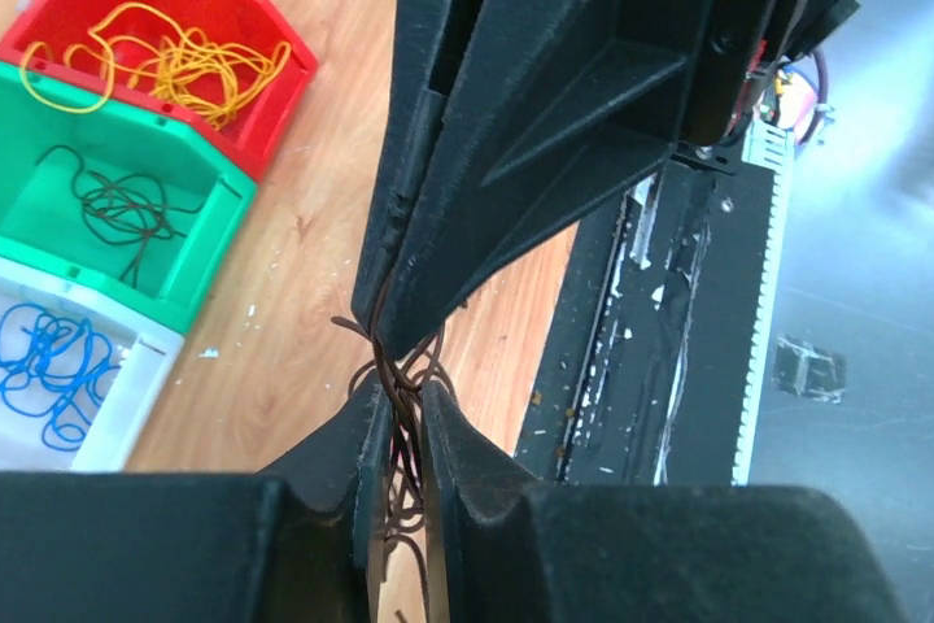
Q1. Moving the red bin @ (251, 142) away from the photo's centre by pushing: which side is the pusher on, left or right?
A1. Right.

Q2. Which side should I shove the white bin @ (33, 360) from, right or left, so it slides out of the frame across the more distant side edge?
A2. Left.

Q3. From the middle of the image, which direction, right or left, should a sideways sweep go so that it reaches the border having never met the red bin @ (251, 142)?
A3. Right.

